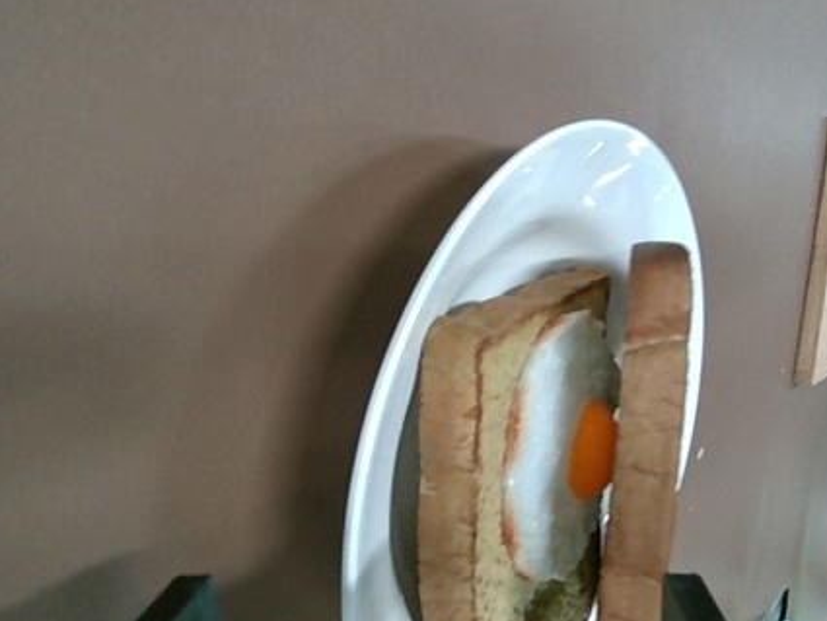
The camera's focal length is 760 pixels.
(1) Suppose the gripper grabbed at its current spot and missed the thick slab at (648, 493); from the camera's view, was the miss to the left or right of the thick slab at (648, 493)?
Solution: left
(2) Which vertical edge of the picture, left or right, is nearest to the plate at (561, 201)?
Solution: right
